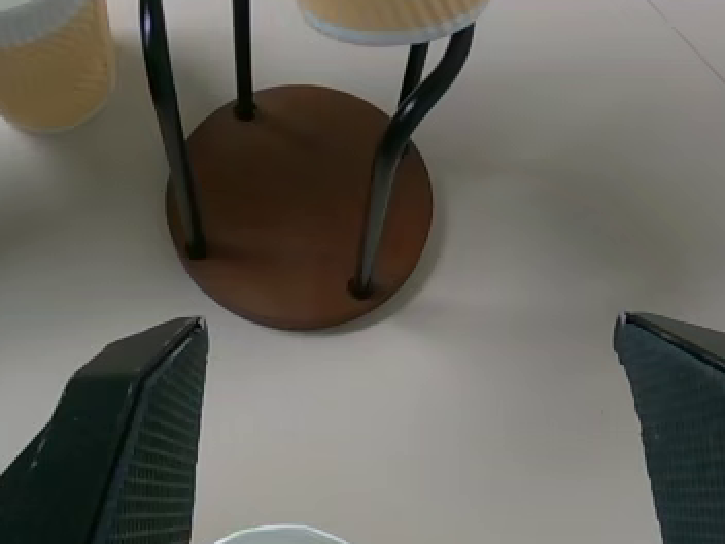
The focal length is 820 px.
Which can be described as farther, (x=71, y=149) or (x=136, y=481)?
(x=71, y=149)

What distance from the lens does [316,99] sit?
0.348m

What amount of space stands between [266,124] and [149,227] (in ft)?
0.215

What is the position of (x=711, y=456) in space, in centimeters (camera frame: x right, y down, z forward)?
(3.4, 1.8, 8.1)

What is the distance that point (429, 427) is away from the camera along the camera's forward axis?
1.014 feet

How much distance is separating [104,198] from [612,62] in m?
0.237

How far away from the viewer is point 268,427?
30.2cm

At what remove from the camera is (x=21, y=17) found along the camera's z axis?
262 millimetres

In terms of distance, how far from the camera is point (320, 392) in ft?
1.015

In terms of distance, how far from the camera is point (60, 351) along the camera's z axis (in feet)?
0.997

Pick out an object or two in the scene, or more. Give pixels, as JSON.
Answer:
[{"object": "wire cup holder", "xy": [299, 186]}]

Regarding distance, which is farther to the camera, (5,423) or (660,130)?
(660,130)

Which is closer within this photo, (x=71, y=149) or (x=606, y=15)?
(x=71, y=149)

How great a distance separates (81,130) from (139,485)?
0.296m

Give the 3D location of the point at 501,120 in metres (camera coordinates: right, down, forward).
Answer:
(0.061, -0.067, 0.361)

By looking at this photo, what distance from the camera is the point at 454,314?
0.327 m

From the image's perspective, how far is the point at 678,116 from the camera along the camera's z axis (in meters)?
0.373

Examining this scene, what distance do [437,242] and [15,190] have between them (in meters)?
0.174
